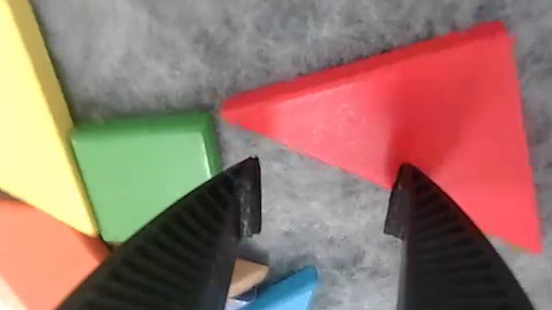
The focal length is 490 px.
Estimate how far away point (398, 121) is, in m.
0.117
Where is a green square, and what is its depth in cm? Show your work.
Location: (141, 166)
Edges: (85, 186), (220, 159)
Span in the image = sqrt((220 - 85)^2 + (186 - 159)^2) = 138 px
True span ≈ 3.6 cm
Depth = focal length * true span / span in the image = 490 * 3.6 / 138 = 12.8 cm
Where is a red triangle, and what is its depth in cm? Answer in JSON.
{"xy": [418, 117], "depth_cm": 11.6}
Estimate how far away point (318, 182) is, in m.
0.134
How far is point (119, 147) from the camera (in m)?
0.123
